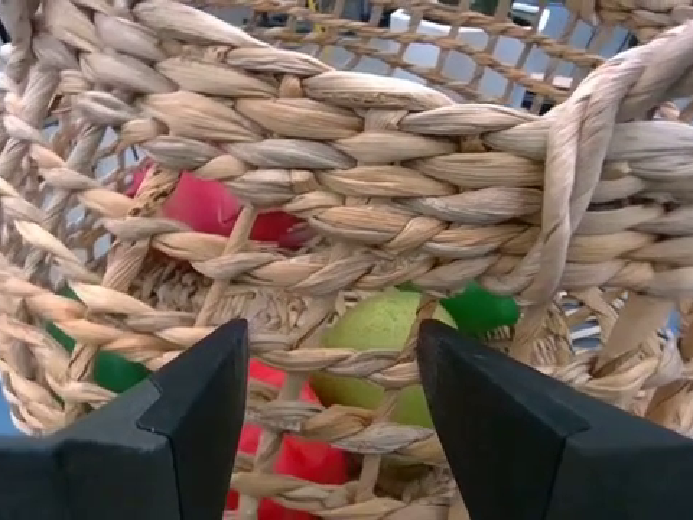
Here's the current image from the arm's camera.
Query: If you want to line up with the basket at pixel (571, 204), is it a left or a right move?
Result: Right, judging by the image.
